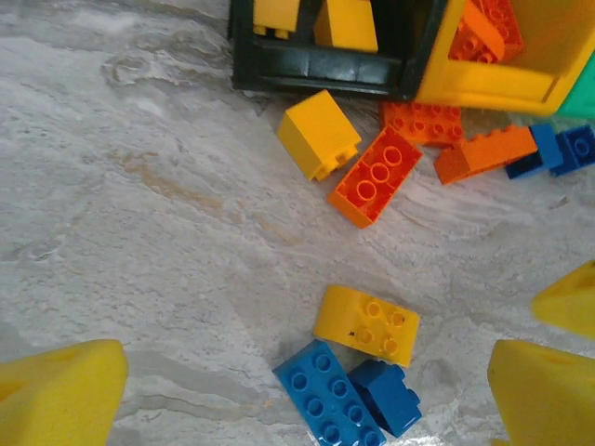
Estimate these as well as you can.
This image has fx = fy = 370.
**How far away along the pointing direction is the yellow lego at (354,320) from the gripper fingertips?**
9.6 centimeters along the approach axis.

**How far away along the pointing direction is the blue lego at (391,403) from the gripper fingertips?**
6.3 centimeters along the approach axis.

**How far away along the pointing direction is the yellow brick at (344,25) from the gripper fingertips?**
19.9 centimeters along the approach axis.

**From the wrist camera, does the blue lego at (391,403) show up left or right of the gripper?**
Right, that's it.

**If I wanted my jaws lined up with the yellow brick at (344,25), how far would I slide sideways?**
2.4 centimeters right, approximately.

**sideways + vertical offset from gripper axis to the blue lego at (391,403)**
The in-plane displacement from the gripper axis to the blue lego at (391,403) amounts to 4.5 centimeters right and 9.6 centimeters down.

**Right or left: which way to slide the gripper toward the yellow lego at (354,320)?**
Right for the yellow lego at (354,320).

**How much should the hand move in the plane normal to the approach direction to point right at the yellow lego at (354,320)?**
The gripper should go 2.8 centimeters right and 6.8 centimeters down.

